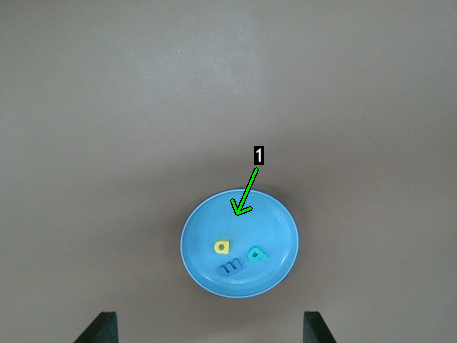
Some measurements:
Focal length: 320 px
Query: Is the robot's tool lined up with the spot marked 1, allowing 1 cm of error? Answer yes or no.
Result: no
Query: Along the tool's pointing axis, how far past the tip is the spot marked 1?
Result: roughly 37.0 cm
